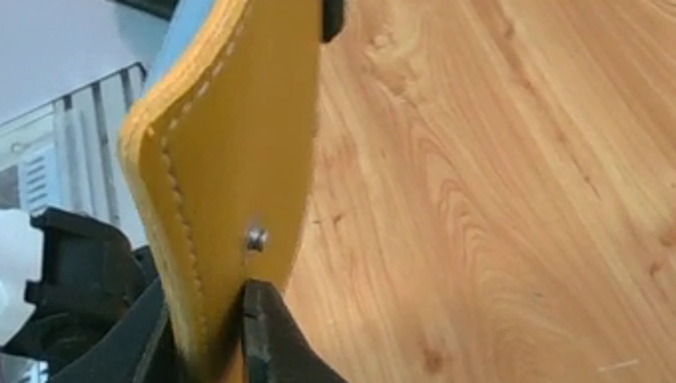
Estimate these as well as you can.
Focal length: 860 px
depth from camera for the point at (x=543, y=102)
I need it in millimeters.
I'd estimate 620 mm.
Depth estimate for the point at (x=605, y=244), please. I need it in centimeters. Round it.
55 cm.
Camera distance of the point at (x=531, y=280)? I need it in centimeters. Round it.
Around 55 cm.
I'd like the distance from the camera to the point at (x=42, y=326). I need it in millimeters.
Maybe 456 mm.
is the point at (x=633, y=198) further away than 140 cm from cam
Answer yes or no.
No
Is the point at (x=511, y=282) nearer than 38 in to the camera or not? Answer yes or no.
Yes
